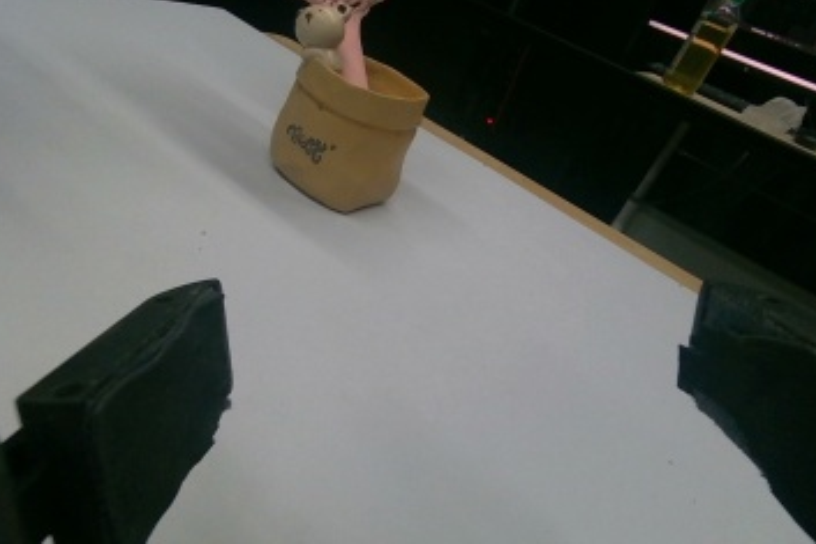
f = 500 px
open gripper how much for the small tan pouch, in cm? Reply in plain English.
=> About 7.6 centimetres across.
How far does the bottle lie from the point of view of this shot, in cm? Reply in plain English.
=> Its depth is about 107.5 centimetres.
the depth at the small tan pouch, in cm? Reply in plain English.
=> Approximately 27.8 centimetres.
